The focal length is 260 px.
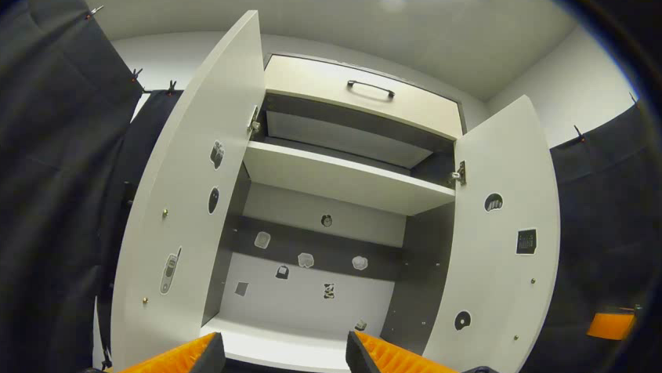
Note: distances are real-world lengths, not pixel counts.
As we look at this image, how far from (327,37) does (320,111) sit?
0.926m

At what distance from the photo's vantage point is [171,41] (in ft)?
2.831

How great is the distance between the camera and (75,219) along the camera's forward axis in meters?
0.235

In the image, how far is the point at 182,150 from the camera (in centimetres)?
10.1

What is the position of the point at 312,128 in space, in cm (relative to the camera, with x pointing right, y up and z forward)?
(-2.2, 8.2, 30.7)

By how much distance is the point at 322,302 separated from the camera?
0.311 m

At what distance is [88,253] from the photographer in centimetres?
25.3

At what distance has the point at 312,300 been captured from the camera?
0.309 meters

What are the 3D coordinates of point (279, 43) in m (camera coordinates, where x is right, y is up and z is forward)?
(-0.190, 0.726, 0.926)

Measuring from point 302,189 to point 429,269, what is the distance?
0.195 metres

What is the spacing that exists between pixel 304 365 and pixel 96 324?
0.437 m

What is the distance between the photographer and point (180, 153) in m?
0.099

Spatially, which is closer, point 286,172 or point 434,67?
point 286,172

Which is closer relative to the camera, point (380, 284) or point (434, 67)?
point (380, 284)

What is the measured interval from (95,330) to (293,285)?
1.390 ft

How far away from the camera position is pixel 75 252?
0.226 metres

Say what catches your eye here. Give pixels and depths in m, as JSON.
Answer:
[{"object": "shoe cabinet", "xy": [328, 186], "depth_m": 0.299}]

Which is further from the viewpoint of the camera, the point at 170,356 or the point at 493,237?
the point at 493,237
